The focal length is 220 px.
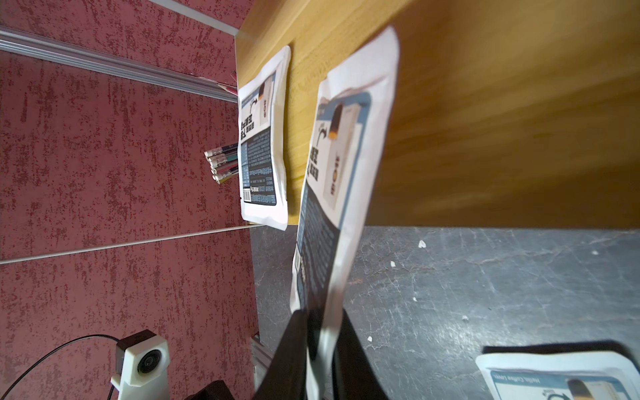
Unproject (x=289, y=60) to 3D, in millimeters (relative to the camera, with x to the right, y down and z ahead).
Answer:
(-20, -93, 166)

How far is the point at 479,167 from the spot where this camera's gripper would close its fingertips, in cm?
8.4

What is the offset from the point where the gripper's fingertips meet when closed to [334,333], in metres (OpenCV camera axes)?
(0.005, -0.012, -0.027)

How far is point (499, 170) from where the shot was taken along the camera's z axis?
74 millimetres

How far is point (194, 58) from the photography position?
61.4 cm

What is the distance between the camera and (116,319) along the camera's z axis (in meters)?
0.505

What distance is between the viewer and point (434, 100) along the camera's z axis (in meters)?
0.089

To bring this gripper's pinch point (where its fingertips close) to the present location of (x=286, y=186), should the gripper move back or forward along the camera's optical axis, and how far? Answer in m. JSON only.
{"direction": "forward", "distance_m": 0.074}

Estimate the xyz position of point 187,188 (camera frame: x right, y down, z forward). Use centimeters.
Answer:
(-36.5, -1.9, 63.8)

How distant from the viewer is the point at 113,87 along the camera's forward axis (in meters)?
0.573

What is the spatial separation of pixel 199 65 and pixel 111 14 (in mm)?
196

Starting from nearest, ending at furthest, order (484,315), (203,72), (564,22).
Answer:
(564,22) → (484,315) → (203,72)

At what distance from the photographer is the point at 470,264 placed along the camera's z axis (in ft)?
0.729

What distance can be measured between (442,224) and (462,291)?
0.190 m

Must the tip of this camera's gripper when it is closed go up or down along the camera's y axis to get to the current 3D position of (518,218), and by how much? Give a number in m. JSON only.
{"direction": "up", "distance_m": 0.044}

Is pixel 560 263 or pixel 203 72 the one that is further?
pixel 203 72

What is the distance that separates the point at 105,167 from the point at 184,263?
28.5 centimetres

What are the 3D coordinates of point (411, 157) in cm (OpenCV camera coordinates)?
(4.1, -1.6, 9.7)

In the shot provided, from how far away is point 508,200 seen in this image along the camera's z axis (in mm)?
72

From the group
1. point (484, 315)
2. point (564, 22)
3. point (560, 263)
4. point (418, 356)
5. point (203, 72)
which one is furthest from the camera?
point (203, 72)

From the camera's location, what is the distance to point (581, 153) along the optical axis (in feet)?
0.197

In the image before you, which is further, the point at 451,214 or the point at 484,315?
the point at 484,315

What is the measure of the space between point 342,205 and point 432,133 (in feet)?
0.162

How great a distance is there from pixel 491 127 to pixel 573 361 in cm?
21.0

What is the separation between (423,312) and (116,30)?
0.780 metres

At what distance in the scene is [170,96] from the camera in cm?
65.1

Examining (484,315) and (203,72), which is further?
(203,72)
